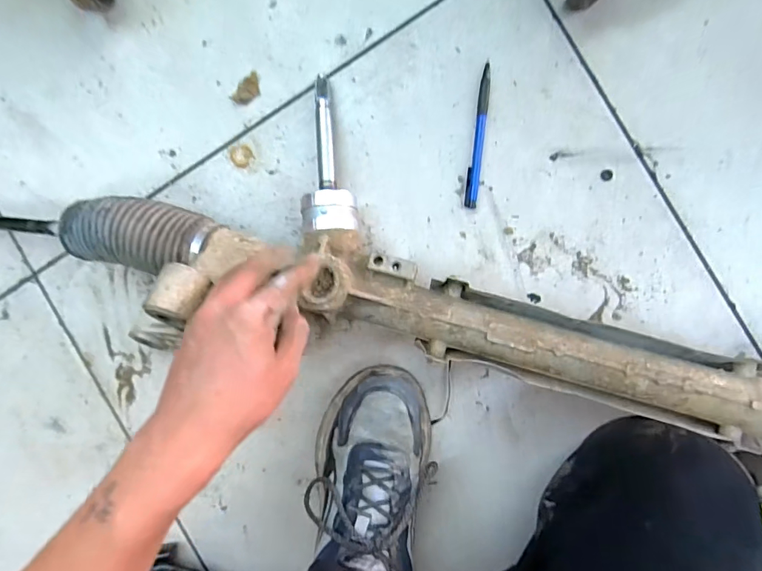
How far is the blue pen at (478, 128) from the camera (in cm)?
43.4
